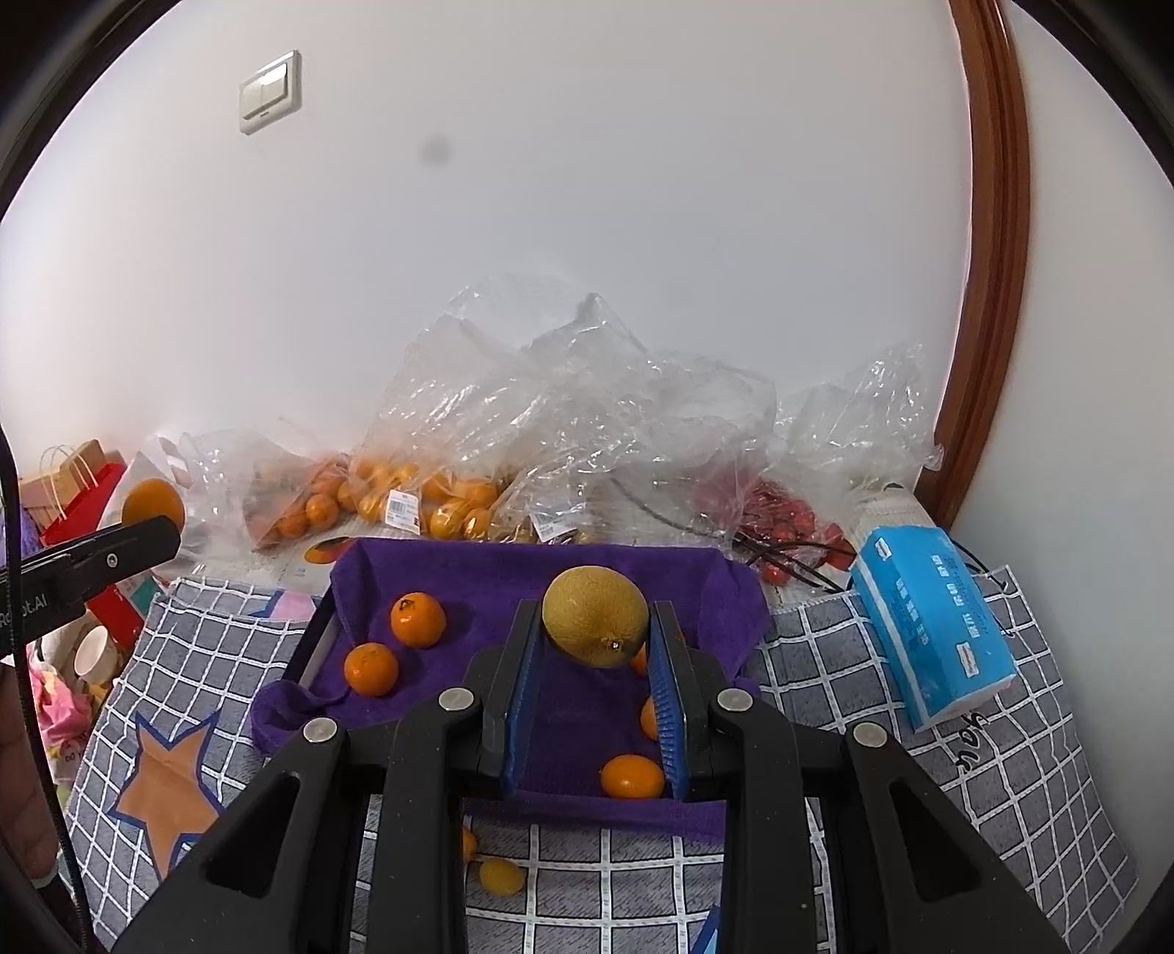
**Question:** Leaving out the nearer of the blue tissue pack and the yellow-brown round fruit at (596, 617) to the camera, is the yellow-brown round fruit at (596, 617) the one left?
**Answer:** No

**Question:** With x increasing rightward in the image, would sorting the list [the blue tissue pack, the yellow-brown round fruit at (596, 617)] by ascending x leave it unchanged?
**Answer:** No

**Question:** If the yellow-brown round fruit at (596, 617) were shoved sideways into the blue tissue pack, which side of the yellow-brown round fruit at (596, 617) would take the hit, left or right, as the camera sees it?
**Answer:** Right

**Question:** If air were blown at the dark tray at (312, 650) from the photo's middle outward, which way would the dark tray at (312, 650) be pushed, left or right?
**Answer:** Left

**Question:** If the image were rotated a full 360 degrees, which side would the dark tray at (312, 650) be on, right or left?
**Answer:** Left

